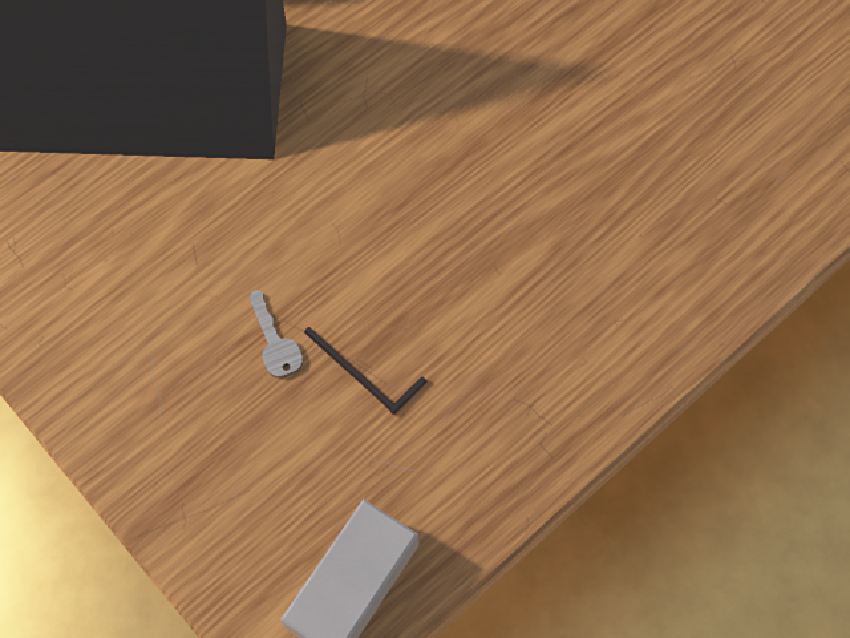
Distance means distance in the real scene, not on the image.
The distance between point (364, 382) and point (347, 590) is 10.8 centimetres.
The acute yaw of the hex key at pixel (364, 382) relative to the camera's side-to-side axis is 43 degrees.
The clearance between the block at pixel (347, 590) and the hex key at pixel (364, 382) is 4.9 centimetres.
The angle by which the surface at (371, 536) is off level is 0 degrees.
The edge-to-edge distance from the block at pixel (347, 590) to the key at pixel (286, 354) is 7.8 centimetres.
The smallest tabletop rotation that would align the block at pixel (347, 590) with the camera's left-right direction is 57 degrees.
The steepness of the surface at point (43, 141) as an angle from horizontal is 58 degrees.
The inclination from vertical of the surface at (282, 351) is 90 degrees.
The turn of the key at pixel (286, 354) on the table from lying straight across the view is 67 degrees.
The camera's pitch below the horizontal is 67 degrees.
